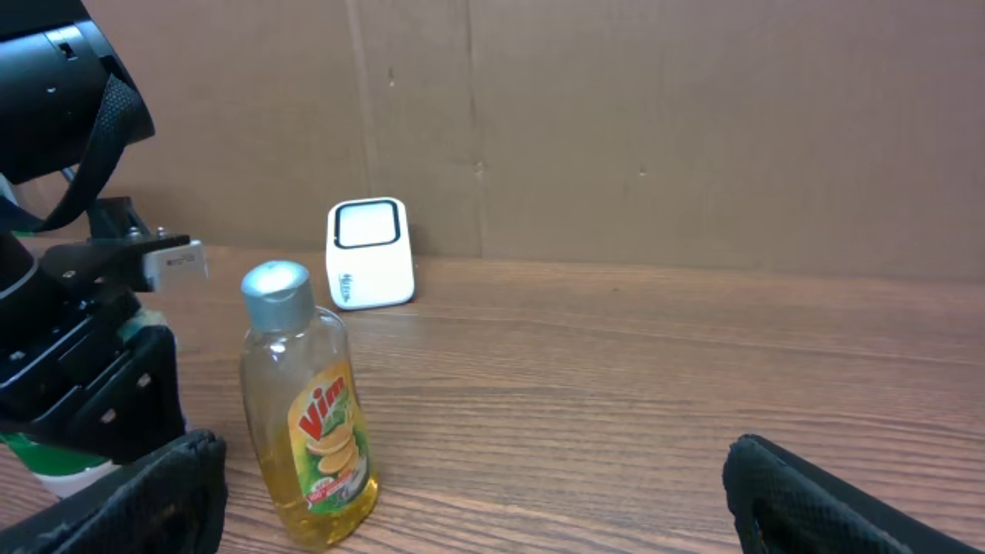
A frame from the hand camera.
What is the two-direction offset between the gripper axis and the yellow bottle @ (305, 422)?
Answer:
The gripper should go 9.3 centimeters to the left and 10.1 centimeters down.
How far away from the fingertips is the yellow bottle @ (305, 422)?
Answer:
Distance is 18.5 centimeters.
